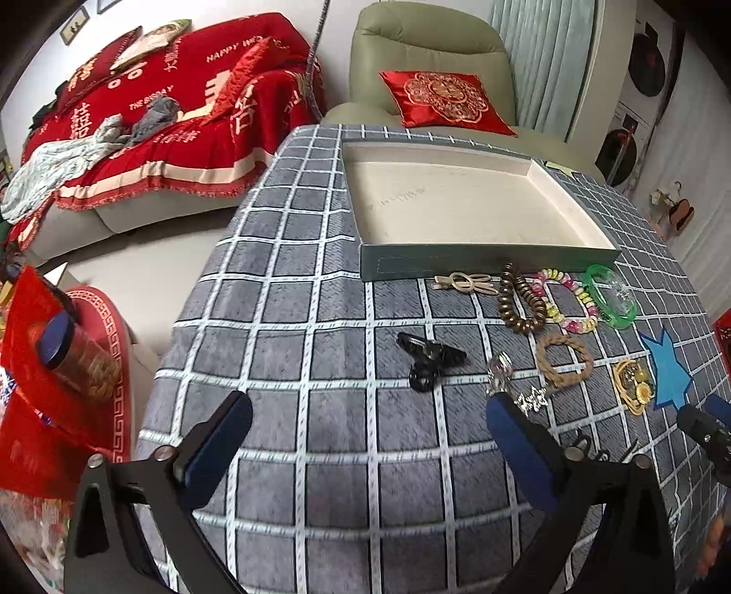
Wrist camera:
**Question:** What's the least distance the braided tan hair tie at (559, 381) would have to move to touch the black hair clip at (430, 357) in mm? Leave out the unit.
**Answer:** 55

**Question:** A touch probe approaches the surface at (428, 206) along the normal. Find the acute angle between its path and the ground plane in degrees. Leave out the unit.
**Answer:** 89

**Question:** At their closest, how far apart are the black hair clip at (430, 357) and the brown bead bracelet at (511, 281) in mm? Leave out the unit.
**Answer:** 47

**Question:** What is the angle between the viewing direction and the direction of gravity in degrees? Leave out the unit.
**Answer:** 38

